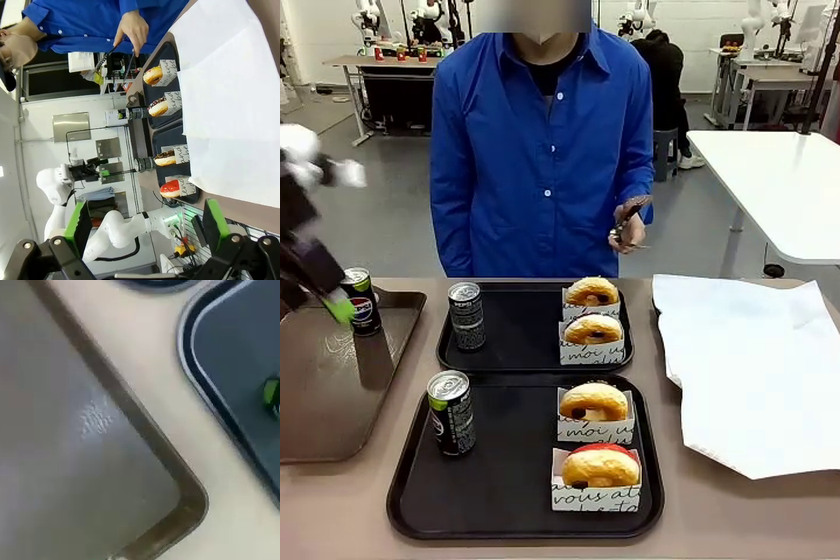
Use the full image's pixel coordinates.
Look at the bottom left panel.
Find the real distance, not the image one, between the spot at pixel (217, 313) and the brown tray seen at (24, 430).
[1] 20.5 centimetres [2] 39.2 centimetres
1

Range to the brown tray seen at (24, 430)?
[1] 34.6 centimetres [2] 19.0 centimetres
1

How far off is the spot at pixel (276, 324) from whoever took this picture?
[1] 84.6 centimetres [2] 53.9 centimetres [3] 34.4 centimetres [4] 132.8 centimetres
3

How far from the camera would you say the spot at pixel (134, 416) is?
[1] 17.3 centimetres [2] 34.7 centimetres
2

